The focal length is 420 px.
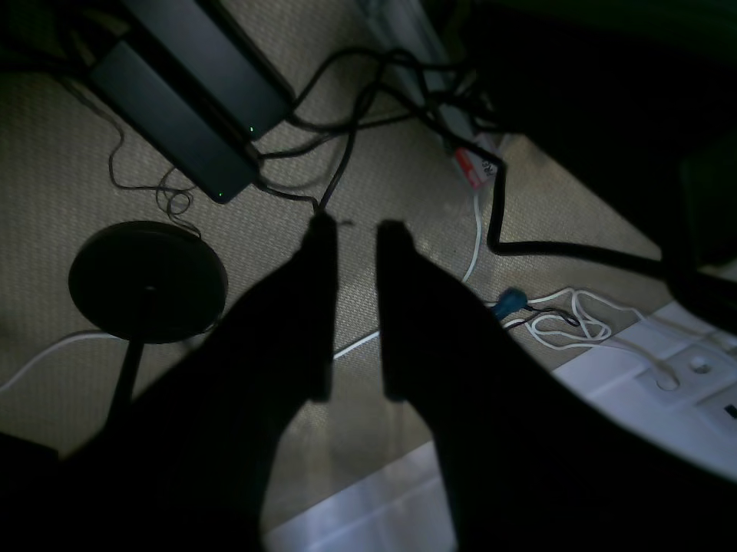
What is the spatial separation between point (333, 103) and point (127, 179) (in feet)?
0.93

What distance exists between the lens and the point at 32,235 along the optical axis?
0.55 m

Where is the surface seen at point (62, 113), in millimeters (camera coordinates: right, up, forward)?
(-356, 189, 477)

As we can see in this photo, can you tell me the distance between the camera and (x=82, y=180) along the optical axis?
0.52 meters

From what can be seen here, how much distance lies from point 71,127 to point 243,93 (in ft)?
0.70

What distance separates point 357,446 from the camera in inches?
39.47

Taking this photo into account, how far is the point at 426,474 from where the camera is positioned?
1.04 metres

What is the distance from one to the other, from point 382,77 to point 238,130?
0.628ft

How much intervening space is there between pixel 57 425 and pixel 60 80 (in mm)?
640

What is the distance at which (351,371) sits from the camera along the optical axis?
0.84 m

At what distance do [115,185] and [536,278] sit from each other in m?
0.72

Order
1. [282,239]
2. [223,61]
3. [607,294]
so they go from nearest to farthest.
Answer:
[223,61], [282,239], [607,294]

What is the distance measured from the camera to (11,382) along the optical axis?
69.2 cm

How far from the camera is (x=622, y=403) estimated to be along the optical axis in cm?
91.7

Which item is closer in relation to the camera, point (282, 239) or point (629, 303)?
point (282, 239)

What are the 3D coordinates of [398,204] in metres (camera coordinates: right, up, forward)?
(0.045, 0.109, 0.638)

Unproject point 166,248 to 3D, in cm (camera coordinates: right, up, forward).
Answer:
(-28.2, 3.9, 57.9)

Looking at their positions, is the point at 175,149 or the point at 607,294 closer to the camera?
the point at 175,149

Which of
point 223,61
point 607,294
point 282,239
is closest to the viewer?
point 223,61

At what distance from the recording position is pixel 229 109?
0.49 metres

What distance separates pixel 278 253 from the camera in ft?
2.13

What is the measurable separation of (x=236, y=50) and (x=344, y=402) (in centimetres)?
68.7

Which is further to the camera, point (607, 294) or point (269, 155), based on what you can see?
point (607, 294)
